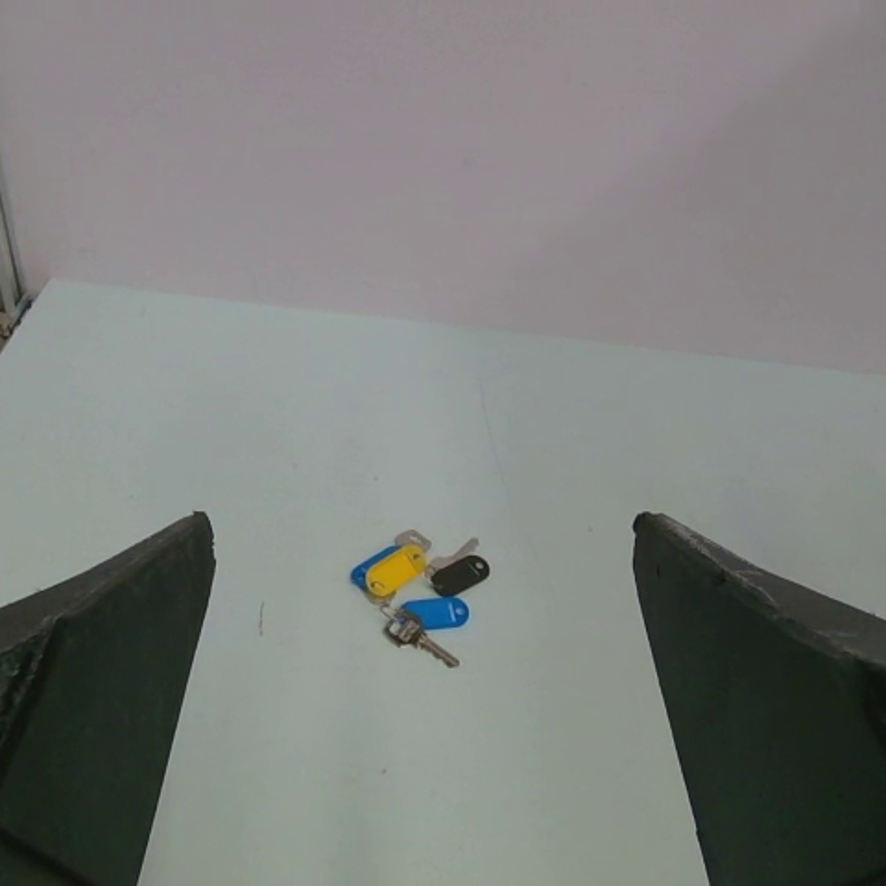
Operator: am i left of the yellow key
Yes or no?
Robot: no
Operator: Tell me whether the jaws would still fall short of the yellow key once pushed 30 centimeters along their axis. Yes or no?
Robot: no
